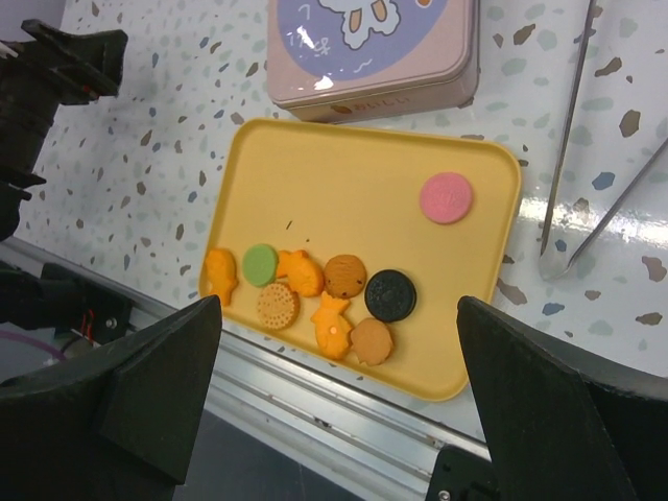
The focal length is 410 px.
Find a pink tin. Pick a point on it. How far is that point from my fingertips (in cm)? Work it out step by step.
Where the fingertips would meet: at (338, 306), depth ~ 14.9 cm
Pink tin: at (351, 60), depth ~ 34.2 cm
Forward = object depth - fingertip depth = 34.2 - 14.9 = 19.3 cm
Right of the fingertips ~ 0.9 cm
Down from the fingertips ~ -18.2 cm
Distance = sqrt(forward**2 + right**2 + down**2) = sqrt(19.3**2 + 0.9**2 + (-18.2)**2) = 26.5 cm
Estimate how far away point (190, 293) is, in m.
0.484
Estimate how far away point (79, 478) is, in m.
0.070
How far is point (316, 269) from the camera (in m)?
0.392
